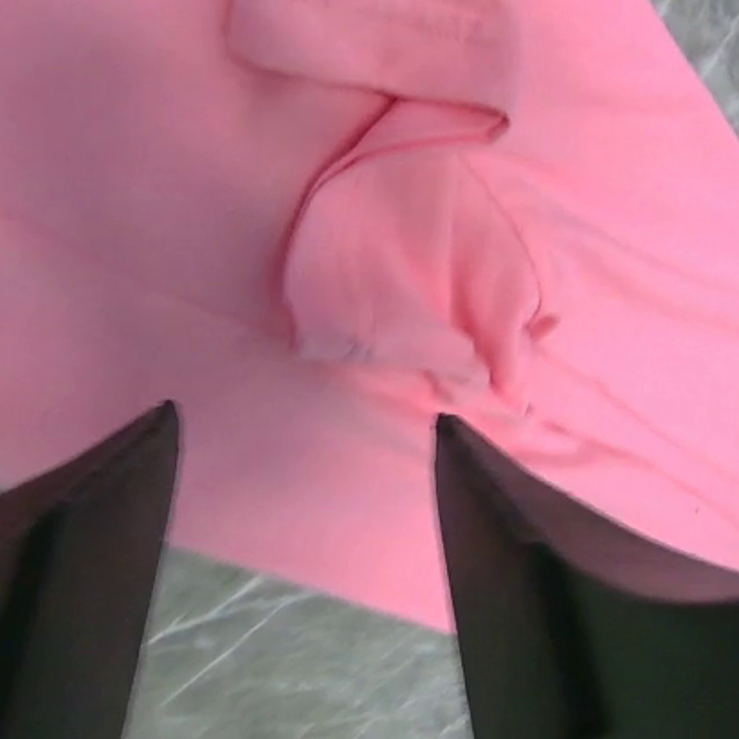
[request] pointing line of jaws within 3 cm of the pinched pink cloth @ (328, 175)
[reply] yes
[request] Ignoring left-right and up-down, how far ahead of the fingers along the gripper's axis is the pinched pink cloth?
[reply] 6.9 cm along the approach axis.
